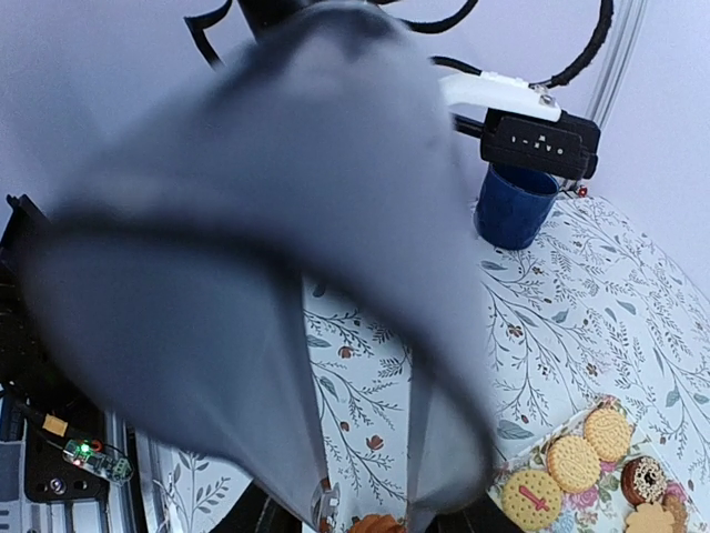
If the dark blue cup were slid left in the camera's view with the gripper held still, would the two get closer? yes
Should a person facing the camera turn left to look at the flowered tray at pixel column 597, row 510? yes
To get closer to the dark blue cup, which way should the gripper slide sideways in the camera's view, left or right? right
